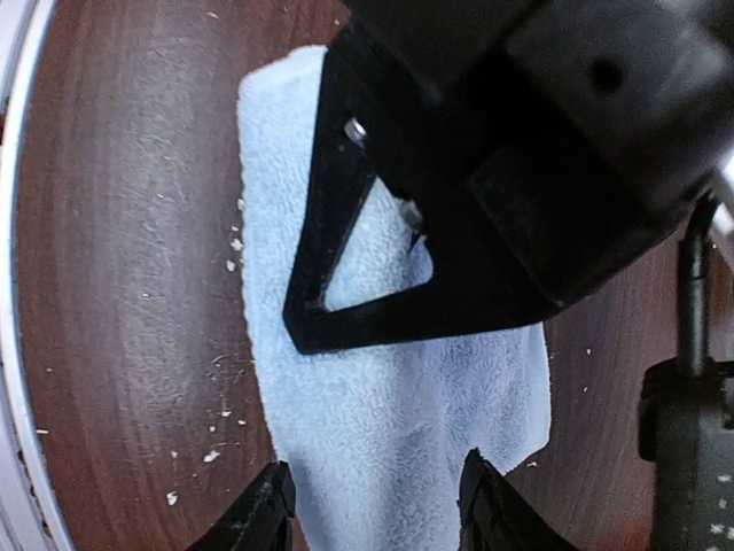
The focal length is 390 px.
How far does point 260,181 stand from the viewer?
10.2 cm

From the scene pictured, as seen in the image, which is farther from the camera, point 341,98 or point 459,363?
point 459,363

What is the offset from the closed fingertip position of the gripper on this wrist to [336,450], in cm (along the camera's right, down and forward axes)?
(-1.2, -0.3, 1.3)

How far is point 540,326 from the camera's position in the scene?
16.4cm

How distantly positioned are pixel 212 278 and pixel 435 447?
0.322 ft

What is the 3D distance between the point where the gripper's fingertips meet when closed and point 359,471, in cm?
1.3

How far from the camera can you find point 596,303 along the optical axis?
0.178 m

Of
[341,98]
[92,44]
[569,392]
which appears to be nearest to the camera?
[341,98]

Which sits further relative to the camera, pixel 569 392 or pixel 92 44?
pixel 569 392

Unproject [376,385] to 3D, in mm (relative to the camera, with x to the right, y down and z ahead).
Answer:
(1, 30, 103)

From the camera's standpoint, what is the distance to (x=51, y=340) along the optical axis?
0.122 m

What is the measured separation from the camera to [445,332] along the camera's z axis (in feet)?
0.205

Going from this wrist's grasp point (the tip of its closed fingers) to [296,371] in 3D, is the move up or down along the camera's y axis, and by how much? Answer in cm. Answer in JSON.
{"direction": "up", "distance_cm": 2.6}

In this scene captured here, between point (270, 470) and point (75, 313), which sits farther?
point (75, 313)

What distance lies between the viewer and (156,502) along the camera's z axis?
13.6cm

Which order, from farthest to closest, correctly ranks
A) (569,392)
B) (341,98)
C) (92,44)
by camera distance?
(569,392) > (92,44) > (341,98)

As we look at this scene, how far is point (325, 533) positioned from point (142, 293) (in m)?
0.109

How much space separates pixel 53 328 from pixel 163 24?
135 millimetres

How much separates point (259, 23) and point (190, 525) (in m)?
0.222

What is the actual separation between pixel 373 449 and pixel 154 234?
0.356ft

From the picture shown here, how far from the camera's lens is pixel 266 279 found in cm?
10.8

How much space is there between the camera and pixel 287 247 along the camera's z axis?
4.04 inches

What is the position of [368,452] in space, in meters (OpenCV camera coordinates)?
(-0.001, 0.051, 0.103)

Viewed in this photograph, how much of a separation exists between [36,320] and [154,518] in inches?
4.05

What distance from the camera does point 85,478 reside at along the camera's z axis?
0.417ft

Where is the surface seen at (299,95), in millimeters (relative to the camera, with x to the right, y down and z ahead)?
(-19, -46, 93)

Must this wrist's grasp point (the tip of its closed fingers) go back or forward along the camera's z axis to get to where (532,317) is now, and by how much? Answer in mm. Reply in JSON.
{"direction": "back", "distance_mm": 44}
